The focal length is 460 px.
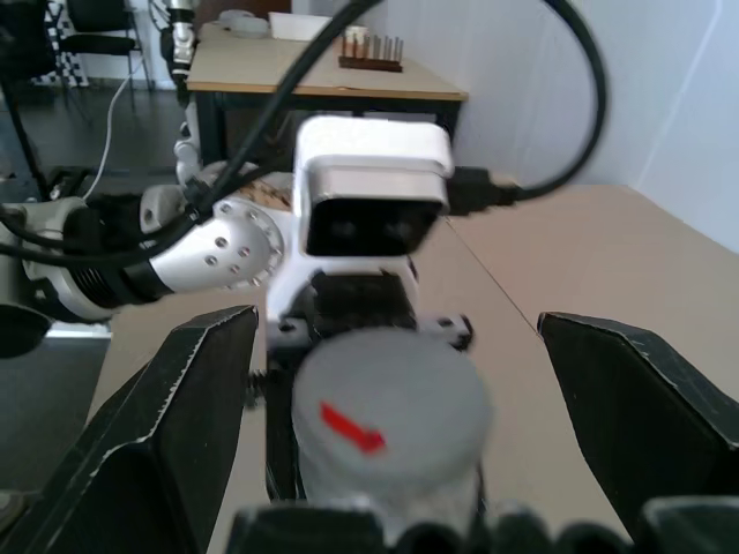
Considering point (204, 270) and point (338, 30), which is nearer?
point (338, 30)

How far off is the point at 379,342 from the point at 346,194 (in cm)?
4.1

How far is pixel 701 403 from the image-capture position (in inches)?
2.44

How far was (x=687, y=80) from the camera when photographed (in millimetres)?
716

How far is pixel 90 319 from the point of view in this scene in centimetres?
26.1

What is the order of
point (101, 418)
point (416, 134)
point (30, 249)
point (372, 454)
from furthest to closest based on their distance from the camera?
point (30, 249)
point (416, 134)
point (372, 454)
point (101, 418)

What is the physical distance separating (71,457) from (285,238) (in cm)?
18.2

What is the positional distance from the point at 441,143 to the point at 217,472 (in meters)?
0.106

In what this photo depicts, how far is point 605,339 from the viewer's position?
79mm

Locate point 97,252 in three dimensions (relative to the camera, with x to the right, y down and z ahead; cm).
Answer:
(-13.3, -1.2, 22.5)

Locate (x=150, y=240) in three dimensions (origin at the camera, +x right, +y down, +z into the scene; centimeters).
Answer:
(-10.8, -1.8, 23.0)

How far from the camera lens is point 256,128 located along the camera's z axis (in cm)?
14.4

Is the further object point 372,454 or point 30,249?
point 30,249

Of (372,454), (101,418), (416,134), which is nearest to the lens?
(101,418)

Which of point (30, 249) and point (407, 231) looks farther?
point (30, 249)

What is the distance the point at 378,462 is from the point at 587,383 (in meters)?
0.044

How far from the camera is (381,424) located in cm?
9.7

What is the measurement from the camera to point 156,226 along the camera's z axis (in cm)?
23.1

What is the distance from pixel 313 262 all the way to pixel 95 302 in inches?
6.13

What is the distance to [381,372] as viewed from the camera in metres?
0.109

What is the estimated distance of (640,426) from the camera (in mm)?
70

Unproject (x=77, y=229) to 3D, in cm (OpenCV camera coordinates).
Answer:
(-14.7, -2.4, 23.2)
